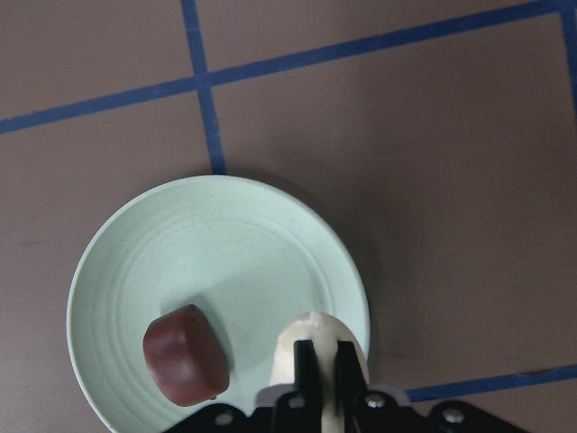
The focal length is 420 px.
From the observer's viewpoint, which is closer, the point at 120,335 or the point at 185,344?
the point at 185,344

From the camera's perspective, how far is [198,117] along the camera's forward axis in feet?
0.938

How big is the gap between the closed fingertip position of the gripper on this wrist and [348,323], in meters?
0.117

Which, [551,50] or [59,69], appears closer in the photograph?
[551,50]

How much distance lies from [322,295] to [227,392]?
0.318 ft

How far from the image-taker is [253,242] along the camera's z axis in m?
0.286

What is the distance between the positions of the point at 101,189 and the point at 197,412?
0.227 m

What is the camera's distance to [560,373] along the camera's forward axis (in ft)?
0.918

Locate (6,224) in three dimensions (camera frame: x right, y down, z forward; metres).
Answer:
(-0.207, 0.006, 0.301)

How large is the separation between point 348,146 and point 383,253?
0.076 meters

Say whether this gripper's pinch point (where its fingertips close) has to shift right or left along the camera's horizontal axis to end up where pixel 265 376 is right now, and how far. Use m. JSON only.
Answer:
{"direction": "left", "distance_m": 0.031}

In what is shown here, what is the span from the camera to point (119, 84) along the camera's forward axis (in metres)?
0.288

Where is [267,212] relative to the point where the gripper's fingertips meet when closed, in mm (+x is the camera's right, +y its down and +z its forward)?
(-29, -61, 118)

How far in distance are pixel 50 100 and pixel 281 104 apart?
0.536 feet

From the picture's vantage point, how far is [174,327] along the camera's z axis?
263 millimetres

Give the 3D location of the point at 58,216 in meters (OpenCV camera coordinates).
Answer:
(-0.168, 0.000, 0.298)

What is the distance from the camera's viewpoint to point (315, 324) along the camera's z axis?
0.530 ft

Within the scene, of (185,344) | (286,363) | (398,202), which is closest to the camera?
(286,363)

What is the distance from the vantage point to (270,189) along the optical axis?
25.9 cm

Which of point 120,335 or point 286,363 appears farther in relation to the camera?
point 120,335

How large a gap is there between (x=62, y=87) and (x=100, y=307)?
15.5 cm

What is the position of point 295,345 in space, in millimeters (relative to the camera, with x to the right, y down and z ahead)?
(1, 48, 154)

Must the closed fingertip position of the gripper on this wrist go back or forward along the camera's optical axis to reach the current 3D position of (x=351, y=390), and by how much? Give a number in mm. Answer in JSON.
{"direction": "back", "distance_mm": 37}

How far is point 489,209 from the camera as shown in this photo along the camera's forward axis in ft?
0.907

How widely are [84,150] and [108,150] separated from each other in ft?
0.058

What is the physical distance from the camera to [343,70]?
0.277 meters

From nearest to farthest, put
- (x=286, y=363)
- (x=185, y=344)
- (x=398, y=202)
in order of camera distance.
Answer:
(x=286, y=363) < (x=185, y=344) < (x=398, y=202)
